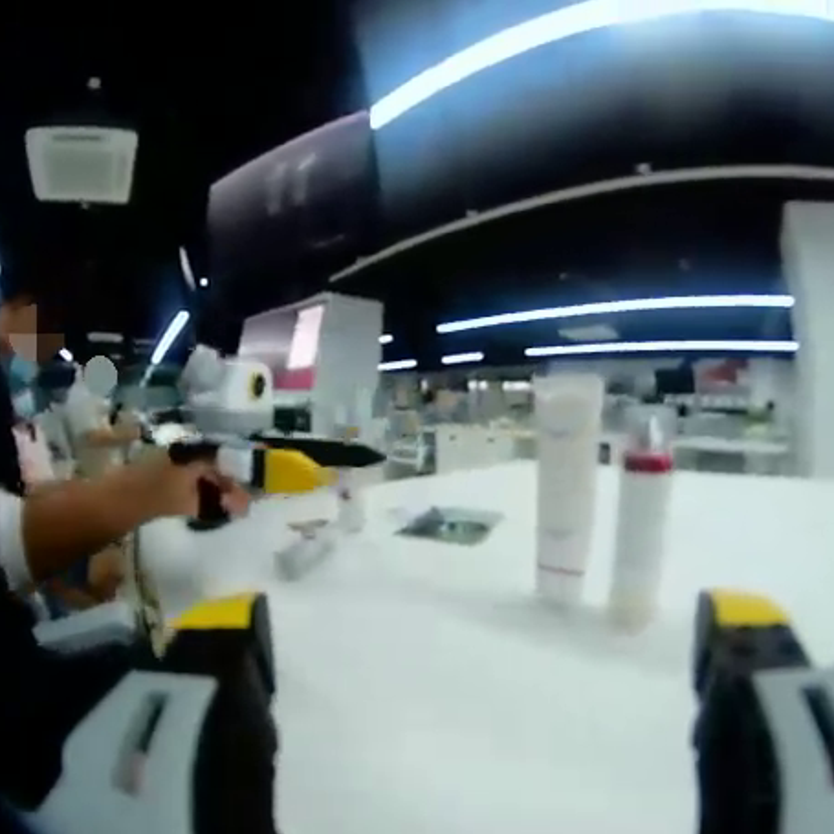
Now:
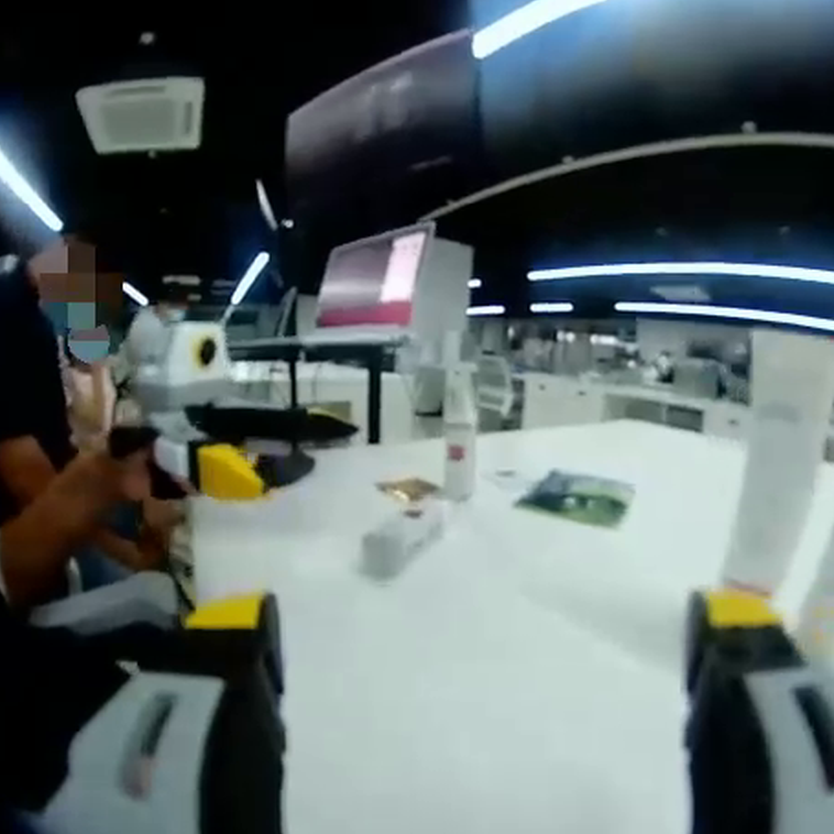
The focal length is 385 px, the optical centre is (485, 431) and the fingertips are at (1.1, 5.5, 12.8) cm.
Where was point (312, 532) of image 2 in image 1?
[238, 562]
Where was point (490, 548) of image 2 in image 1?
[376, 567]
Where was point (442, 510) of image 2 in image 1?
[333, 536]
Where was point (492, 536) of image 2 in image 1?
[377, 558]
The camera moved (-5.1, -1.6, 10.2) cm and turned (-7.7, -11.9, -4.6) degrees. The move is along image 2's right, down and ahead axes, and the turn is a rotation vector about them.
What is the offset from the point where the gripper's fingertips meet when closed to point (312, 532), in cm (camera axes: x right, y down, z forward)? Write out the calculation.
In image 1: (238, 562)
Lens distortion: too large to triangulate
Depth by eye ≈ 30.1 cm
Right of the camera ≈ -15.0 cm
Down from the camera ≈ 8.8 cm
Offset = (right, down, depth) − fingertips = (-15.0, 8.8, 30.1) − (1.1, 5.5, 12.8) = (-16.1, 3.3, 17.3) cm
If I closed now, would that point be between the fingertips? no
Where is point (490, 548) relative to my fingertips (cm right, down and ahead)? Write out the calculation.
In image 1: (376, 567)
Lens distortion: too large to triangulate
Depth by eye ≈ 30.7 cm
Right of the camera ≈ 0.4 cm
Down from the camera ≈ 9.7 cm
Offset = (right, down, depth) − fingertips = (0.4, 9.7, 30.7) − (1.1, 5.5, 12.8) = (-0.7, 4.2, 17.9) cm
If I closed now, would that point be between the fingertips? no
